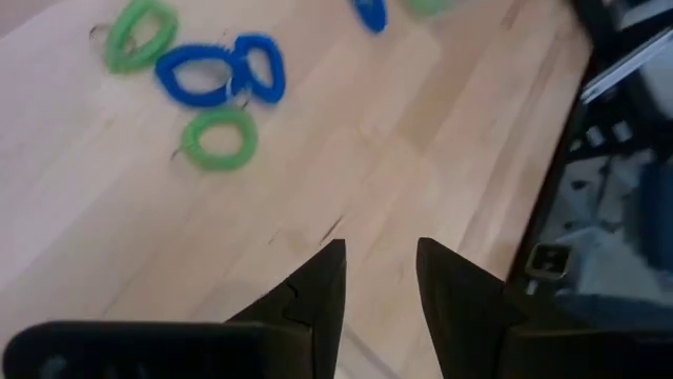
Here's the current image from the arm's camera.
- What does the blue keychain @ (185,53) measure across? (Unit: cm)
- 6.1 cm
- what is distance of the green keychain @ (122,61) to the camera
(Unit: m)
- 0.219 m
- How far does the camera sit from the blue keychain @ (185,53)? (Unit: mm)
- 236 mm
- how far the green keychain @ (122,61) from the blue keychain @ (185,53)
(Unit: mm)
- 40 mm
